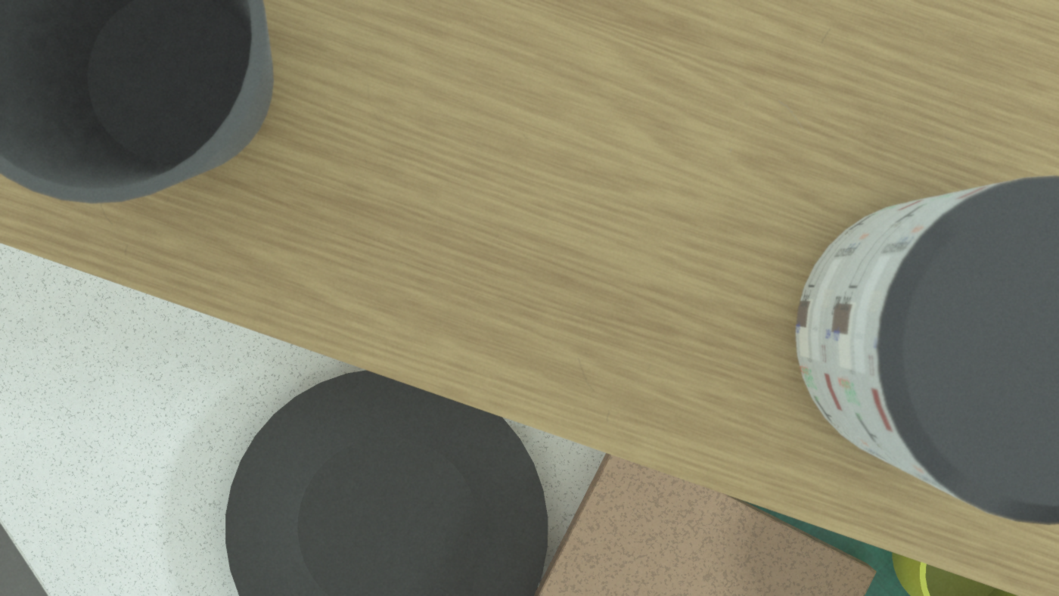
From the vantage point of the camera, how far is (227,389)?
1.08 m

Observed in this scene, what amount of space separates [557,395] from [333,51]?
4.04 inches

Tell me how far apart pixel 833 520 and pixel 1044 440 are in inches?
5.01

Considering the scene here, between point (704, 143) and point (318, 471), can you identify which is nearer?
point (704, 143)

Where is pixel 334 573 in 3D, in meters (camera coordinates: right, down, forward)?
(-0.108, 0.153, 1.073)

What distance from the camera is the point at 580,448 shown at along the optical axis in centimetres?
107.7

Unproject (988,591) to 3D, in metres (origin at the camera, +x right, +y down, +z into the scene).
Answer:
(0.254, 0.163, 1.073)

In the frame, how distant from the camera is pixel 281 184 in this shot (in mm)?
484

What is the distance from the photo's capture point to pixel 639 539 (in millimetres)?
1045

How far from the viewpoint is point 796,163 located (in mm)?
484

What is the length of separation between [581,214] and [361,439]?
606 mm

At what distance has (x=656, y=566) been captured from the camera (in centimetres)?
104.5

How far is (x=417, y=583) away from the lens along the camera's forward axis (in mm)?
1073

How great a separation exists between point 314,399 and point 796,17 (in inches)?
24.42

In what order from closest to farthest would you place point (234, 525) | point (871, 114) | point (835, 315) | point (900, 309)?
point (900, 309) < point (835, 315) < point (871, 114) < point (234, 525)

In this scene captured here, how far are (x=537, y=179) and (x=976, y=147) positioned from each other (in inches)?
4.33

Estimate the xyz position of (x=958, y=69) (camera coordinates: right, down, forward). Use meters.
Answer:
(0.107, -0.057, 0.484)

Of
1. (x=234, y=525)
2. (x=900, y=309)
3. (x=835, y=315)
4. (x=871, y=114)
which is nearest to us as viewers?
(x=900, y=309)

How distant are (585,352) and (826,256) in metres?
0.06

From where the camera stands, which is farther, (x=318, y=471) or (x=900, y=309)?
(x=318, y=471)

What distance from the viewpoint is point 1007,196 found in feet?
1.19

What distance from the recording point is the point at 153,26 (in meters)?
0.48
